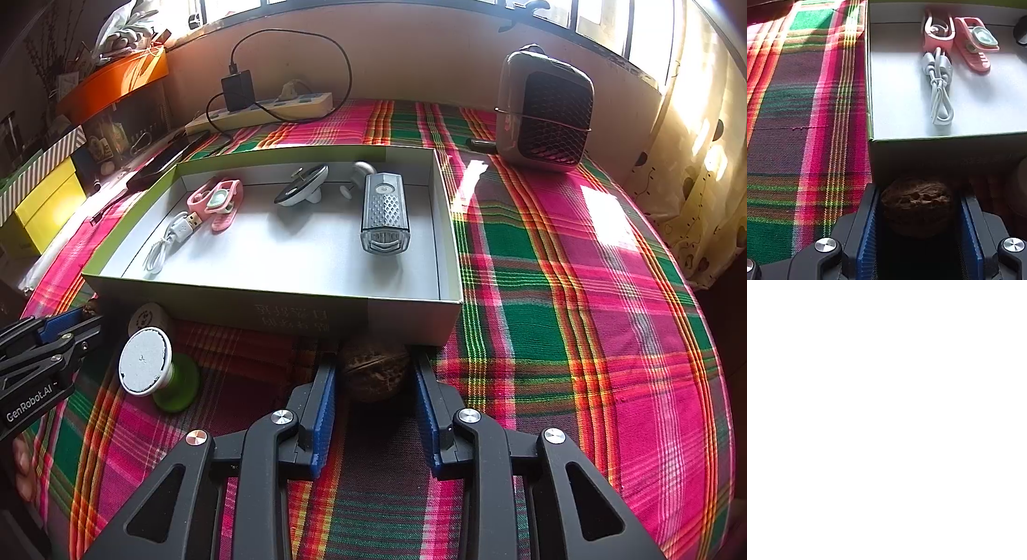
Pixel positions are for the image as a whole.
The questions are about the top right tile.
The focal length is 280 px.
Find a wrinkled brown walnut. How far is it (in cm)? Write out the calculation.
Pixel: (918, 206)
Endpoints: (883, 208), (955, 208)
Size in the image = 955 - 883 = 72 px
True size ≈ 2.8 cm
Depth = focal length * true size / size in the image = 280 * 2.8 / 72 = 10.9 cm
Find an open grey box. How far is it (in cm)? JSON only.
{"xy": [1008, 148], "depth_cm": 12.0}
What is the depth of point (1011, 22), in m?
0.231
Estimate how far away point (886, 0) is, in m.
0.205
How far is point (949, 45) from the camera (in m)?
0.187
